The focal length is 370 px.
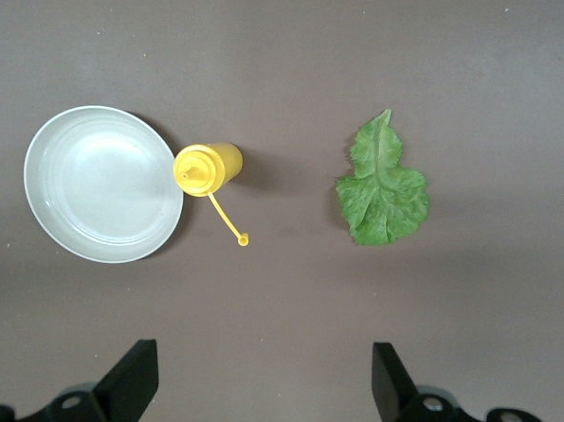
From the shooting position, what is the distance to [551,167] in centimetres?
45.7

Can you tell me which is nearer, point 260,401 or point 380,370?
point 380,370

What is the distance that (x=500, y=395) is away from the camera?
1.751 feet

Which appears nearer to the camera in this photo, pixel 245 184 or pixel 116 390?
pixel 116 390

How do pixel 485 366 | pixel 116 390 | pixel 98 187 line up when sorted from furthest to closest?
pixel 485 366 > pixel 98 187 > pixel 116 390

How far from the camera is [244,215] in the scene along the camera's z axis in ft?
1.598

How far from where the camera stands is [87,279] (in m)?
0.518

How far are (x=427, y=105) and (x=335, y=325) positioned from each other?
0.320 m

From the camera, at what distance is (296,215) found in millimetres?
484

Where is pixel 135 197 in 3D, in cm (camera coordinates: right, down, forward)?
(-19.0, -1.8, 48.1)

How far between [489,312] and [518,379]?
0.125 m

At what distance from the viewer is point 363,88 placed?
0.445 metres

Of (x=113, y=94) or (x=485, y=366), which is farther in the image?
(x=485, y=366)

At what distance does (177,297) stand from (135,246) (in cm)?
9.4

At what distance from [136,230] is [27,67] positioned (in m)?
0.236

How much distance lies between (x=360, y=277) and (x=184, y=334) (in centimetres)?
26.6

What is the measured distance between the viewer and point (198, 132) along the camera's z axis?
46.6 centimetres

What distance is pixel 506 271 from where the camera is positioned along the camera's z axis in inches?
19.28

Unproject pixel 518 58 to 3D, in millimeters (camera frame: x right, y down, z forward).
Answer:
(283, -184, 431)

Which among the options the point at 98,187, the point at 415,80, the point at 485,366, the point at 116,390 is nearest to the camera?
the point at 116,390

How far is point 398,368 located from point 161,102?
430 mm

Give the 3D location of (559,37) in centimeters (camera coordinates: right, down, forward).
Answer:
(32.8, -20.6, 42.4)

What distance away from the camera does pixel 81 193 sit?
482mm
